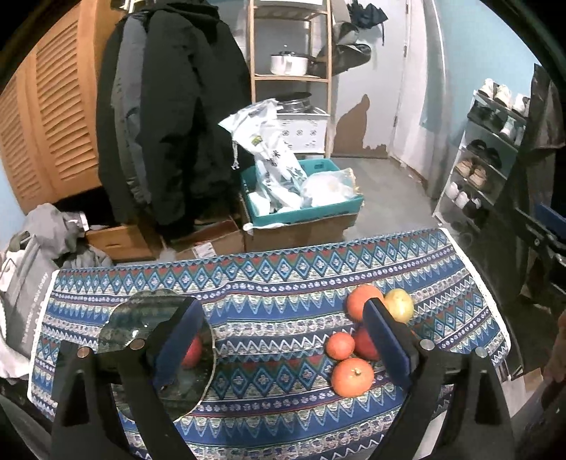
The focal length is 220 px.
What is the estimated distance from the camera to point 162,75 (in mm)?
372

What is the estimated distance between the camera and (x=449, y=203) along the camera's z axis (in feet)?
3.407

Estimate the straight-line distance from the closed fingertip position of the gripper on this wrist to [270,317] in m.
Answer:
0.242

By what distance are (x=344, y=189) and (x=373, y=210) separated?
668 mm

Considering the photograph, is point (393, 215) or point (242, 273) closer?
point (242, 273)

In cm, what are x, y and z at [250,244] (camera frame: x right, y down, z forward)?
(-10.9, 2.0, 76.6)

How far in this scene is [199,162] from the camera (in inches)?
24.54

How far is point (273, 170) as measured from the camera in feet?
1.977

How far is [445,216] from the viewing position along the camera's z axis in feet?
3.635

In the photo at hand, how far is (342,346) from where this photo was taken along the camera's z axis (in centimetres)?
28.9

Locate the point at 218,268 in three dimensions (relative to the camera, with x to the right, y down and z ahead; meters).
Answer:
(-0.125, 0.059, 0.419)

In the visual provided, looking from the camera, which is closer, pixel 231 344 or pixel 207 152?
pixel 231 344

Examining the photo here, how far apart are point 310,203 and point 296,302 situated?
35.0 cm

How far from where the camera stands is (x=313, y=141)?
2.554 feet

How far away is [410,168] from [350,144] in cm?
58.7

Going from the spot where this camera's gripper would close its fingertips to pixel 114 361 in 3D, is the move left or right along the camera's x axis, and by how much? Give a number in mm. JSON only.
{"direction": "left", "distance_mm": 62}

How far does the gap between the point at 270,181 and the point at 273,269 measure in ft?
1.025

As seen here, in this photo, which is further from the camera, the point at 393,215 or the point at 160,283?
the point at 393,215

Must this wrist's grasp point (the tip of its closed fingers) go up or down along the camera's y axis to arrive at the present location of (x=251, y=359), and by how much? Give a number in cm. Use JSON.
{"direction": "down", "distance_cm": 14.7}

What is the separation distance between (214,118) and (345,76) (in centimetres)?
130.3

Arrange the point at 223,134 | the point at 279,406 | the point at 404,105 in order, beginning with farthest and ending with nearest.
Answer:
1. the point at 404,105
2. the point at 223,134
3. the point at 279,406

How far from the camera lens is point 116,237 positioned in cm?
74.3

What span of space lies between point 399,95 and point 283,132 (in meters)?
1.443

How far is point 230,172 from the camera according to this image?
63.5 cm

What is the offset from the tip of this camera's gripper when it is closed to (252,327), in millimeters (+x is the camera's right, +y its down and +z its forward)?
(-46, 109, 198)

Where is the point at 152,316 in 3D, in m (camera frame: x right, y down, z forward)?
(-0.245, 0.147, 0.342)

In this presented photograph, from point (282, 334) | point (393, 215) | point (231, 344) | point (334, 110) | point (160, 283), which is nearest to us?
point (231, 344)
